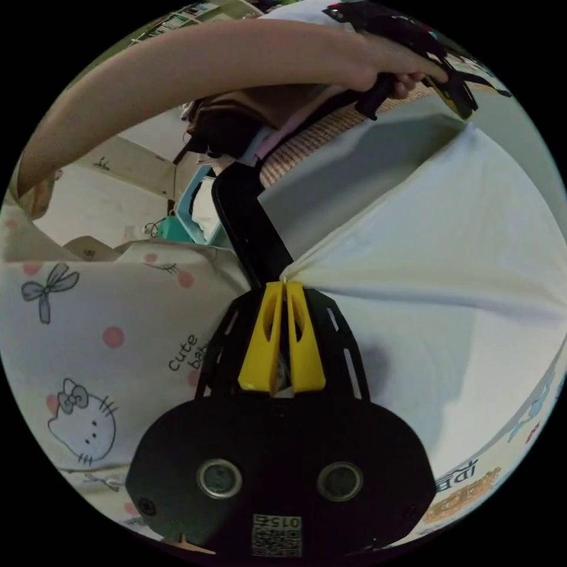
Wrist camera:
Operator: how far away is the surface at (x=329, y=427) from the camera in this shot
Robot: Roughly 4.1 cm.
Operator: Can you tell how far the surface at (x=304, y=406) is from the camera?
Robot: Depth: 4.8 cm.
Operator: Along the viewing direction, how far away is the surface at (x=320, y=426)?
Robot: Close to 4.2 cm.
